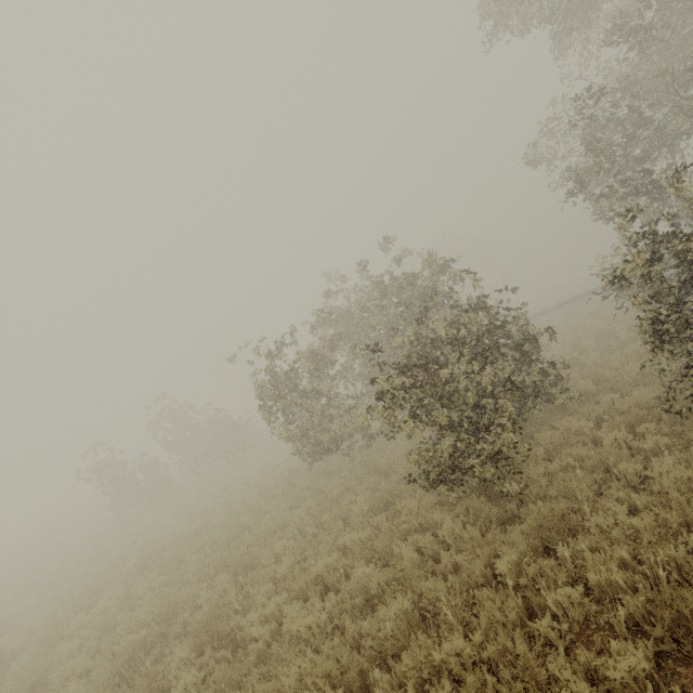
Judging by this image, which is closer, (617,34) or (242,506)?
(617,34)

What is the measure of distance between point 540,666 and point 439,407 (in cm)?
347

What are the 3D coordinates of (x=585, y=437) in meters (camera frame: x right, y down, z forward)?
(5.40, 2.07, 7.84)

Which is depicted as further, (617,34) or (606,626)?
(617,34)

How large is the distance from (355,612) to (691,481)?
18.6 feet

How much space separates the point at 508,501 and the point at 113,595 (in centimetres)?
1231

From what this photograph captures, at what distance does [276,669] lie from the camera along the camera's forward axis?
17.3ft

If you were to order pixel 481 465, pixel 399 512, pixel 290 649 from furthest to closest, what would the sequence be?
pixel 399 512 > pixel 481 465 > pixel 290 649

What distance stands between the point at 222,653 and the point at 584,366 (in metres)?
13.7

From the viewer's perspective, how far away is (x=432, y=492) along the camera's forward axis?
8852 mm

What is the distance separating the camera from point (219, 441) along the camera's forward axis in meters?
26.2

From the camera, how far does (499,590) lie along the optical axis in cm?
514

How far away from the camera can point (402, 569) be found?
627cm

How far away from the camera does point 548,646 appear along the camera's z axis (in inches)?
149

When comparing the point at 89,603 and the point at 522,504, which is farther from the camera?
the point at 89,603

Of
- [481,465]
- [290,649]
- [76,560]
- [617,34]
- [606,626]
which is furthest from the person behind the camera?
[76,560]

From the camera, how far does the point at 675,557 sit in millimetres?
4215

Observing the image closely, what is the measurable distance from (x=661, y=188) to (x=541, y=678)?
1206 cm

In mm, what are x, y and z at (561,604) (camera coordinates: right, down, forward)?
(2787, 3348, 4492)

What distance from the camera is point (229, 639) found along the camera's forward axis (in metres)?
6.61

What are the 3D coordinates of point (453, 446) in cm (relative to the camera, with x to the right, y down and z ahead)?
(204, 192, 662)
